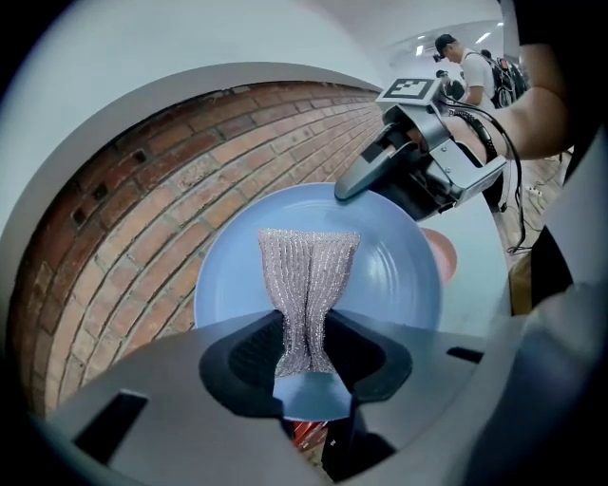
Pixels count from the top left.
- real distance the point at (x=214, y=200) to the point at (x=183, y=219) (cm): 8.6
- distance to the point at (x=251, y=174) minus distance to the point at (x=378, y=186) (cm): 22.2
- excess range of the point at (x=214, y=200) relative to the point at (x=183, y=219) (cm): 4.5
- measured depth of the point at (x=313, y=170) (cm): 54.3
